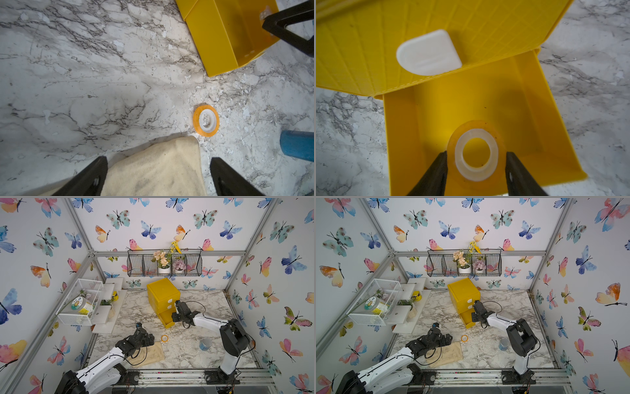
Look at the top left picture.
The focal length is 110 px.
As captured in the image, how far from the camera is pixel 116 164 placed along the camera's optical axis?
0.140 m

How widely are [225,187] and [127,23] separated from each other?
21.9cm

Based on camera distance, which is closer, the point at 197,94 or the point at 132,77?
the point at 132,77

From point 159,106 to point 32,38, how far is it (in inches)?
7.04

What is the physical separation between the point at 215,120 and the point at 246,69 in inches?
6.41

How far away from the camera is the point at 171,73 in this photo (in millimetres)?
194

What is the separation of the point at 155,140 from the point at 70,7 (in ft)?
0.696

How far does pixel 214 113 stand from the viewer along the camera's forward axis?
0.675ft

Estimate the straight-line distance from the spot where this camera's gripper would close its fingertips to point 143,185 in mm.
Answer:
84

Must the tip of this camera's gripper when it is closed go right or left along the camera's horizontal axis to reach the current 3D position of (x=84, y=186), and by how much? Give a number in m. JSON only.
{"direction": "left", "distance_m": 0.049}

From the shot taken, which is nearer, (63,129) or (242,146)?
(63,129)

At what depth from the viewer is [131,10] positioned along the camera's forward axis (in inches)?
7.03

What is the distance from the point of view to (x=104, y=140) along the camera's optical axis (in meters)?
0.147

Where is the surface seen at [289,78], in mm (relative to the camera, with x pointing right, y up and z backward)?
(397, 63, -333)

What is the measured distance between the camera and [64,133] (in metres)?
0.133

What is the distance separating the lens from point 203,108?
0.660 feet

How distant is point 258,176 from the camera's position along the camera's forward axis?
0.794 ft

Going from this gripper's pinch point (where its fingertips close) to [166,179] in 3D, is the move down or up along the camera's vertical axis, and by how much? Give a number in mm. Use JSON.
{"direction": "down", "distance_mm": 61}

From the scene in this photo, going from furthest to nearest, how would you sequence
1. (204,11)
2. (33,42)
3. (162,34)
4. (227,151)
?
(227,151)
(162,34)
(204,11)
(33,42)

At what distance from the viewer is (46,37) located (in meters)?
0.137

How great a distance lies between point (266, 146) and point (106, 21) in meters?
0.412

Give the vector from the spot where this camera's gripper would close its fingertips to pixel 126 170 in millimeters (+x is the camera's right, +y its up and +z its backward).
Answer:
(-42, -35, -48)

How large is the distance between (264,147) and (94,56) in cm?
39.1

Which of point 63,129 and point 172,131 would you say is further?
point 172,131

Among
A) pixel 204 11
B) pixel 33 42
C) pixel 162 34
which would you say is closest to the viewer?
pixel 33 42

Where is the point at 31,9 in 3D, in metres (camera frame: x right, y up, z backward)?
(-0.156, 0.104, -0.135)

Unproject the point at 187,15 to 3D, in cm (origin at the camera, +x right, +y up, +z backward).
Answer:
(5.1, 14.0, -19.3)
